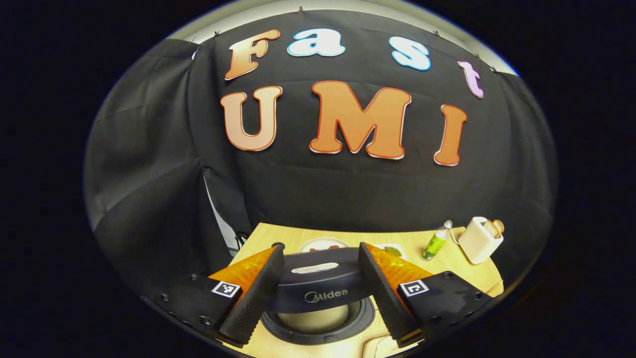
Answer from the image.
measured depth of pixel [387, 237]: 63.2 centimeters
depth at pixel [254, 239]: 61.8 centimeters
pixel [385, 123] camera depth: 49.0 centimeters
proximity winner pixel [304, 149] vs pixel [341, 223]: Pixel [304, 149]
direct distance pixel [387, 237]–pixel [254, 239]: 59.4 centimeters
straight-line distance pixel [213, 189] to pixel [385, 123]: 94.4 centimeters
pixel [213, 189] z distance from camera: 78.7 centimeters
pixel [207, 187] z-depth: 77.0 centimeters
